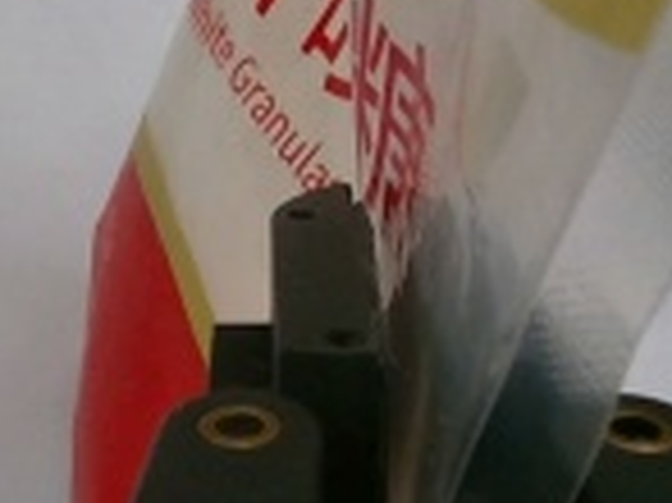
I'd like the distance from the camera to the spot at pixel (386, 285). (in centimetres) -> Approximately 9.4 centimetres.
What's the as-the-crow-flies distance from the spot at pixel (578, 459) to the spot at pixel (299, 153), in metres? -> Approximately 0.072 metres.
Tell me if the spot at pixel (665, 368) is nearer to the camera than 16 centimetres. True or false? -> False.
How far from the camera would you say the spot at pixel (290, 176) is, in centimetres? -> Approximately 13.5 centimetres.
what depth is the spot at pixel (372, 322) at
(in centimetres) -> Approximately 8.7 centimetres.
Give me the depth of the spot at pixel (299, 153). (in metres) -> Approximately 0.132 metres.
